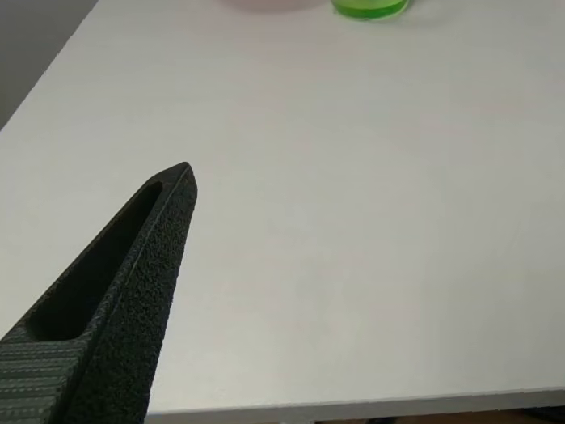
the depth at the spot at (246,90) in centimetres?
About 40.4 cm.
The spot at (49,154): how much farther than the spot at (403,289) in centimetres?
Depth difference is 12.6 cm.
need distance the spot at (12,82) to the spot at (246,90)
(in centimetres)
It's about 63.2 cm.
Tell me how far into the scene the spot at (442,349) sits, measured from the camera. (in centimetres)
Around 23.6 cm.
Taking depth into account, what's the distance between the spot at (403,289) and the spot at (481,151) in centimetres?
Best guess: 11.6 cm.
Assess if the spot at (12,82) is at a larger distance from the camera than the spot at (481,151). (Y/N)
Y.
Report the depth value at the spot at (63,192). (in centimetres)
Close to 35.9 cm.
